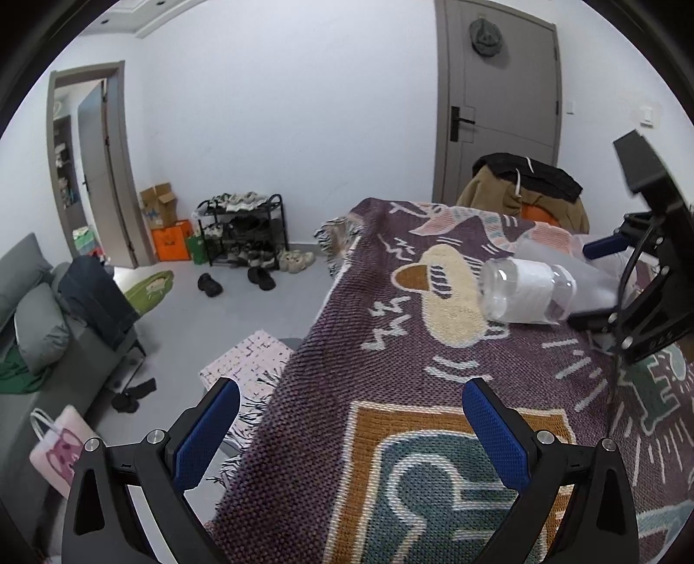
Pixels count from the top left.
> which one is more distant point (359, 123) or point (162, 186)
point (162, 186)
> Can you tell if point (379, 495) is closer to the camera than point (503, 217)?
yes
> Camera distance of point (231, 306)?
~4.9 ft
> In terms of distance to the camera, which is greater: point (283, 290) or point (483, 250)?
point (283, 290)
